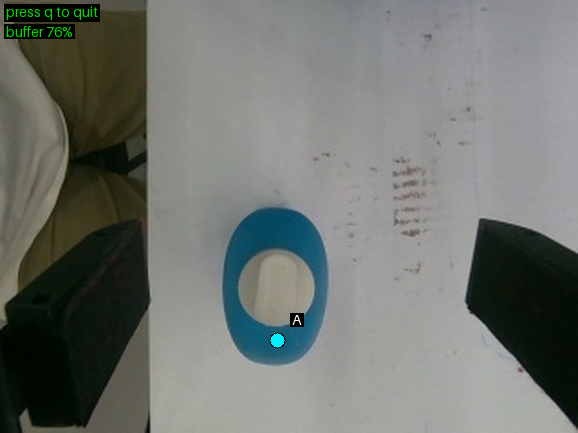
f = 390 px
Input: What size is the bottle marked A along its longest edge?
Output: about 80 millimetres
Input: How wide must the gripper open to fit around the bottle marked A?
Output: about 52 millimetres
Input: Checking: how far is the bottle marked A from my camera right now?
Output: about 191 millimetres
